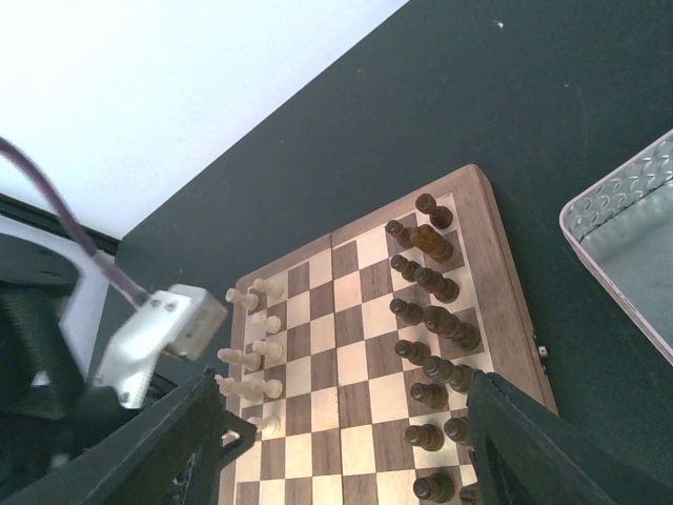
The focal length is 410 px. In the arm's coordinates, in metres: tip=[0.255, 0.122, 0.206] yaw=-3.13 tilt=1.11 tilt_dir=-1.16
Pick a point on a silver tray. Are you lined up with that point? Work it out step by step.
Silver tray: at (617, 225)
Spot straight below the gripper: (565, 449)
Offset right in the picture ≈ 0.061 m
Offset up in the picture ≈ 0.120 m
Picture right, in the arm's axes = (cos(yaw), sin(yaw)) = (cos(-3.13), sin(-3.13)) = (-1.000, -0.012)
Picture up, in the arm's axes = (-sin(yaw), cos(yaw)) = (0.012, -1.000)
Move = offset right * picture right + offset up * picture up = 0.061 * (-1.000, -0.012) + 0.120 * (0.012, -1.000) = (-0.060, -0.121) m
Target = tip + move = (0.255, 0.122) + (-0.060, -0.121) = (0.195, 0.001) m
Distance to move = sqrt((-0.060)^2 + (-0.121)^2) = 0.135 m
Lined up (within 0.02 m)? 0.135 >= 0.02, so no
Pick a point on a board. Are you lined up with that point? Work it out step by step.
Board: at (340, 451)
Spot straight below the gripper: (565, 449)
Offset right in the picture ≈ -0.144 m
Offset up in the picture ≈ 0.004 m
Picture right, in the arm's axes = (cos(yaw), sin(yaw)) = (cos(-3.13), sin(-3.13)) = (-1.000, -0.012)
Picture up, in the arm's axes = (-sin(yaw), cos(yaw)) = (0.012, -1.000)
Move = offset right * picture right + offset up * picture up = -0.144 * (-1.000, -0.012) + 0.004 * (0.012, -1.000) = (0.144, -0.002) m
Target = tip + move = (0.255, 0.122) + (0.144, -0.002) = (0.399, 0.120) m
Distance to move = sqrt(0.144^2 + (-0.002)^2) = 0.144 m
Lined up (within 0.02 m)? 0.144 >= 0.02, so no
